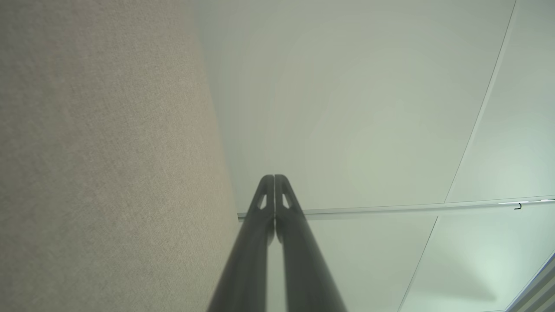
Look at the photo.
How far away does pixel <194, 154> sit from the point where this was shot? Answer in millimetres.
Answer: Pixel <194, 154> sits about 320 millimetres away.
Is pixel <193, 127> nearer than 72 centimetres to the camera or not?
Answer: Yes
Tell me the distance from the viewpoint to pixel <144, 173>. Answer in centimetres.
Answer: Its depth is about 21.0 centimetres.
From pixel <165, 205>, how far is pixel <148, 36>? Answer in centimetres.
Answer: They're about 18.8 centimetres apart.
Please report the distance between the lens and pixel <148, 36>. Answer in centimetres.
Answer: That's 23.1 centimetres.
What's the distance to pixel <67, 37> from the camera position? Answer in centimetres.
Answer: Its depth is about 14.2 centimetres.
